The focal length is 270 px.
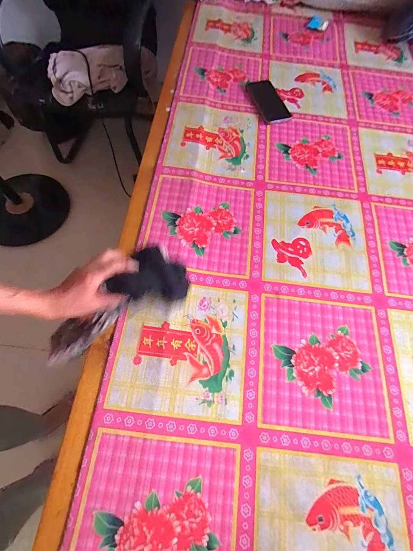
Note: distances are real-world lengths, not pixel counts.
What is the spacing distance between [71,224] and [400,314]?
138.4 centimetres

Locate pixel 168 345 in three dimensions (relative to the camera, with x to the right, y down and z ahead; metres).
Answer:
(-0.067, 0.124, 0.472)

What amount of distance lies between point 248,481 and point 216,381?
147mm

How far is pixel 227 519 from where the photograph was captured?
386 mm

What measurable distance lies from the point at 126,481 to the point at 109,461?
3.7 cm

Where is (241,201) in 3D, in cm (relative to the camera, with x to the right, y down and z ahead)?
(7.9, -17.0, 61.5)

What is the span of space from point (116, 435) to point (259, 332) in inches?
11.40

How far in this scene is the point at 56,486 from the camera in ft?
1.279

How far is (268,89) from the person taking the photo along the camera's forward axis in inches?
30.73

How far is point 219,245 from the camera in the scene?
56.9cm

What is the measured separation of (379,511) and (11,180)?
176.6cm

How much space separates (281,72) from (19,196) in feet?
4.062

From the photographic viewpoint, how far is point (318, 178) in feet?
2.167

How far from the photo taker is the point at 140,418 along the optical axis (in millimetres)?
427

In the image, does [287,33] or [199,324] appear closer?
[199,324]

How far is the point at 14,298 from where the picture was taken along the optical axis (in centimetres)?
38.1

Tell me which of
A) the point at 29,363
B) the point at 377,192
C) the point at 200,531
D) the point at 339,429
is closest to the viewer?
the point at 200,531

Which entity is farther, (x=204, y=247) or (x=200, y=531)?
(x=204, y=247)

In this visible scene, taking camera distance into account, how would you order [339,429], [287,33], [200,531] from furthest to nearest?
[287,33], [339,429], [200,531]

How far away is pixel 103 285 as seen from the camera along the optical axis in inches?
17.48

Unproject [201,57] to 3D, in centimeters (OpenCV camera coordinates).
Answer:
(-1.6, -65.9, 81.3)

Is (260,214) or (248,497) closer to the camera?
(248,497)

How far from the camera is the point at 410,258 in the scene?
576 millimetres
